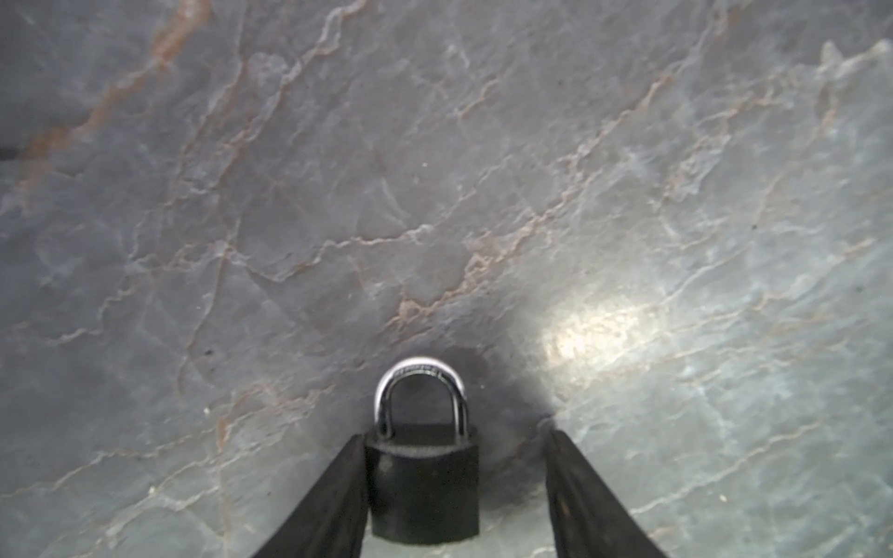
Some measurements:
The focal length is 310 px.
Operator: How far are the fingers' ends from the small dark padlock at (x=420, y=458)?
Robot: Approximately 0.6 inches
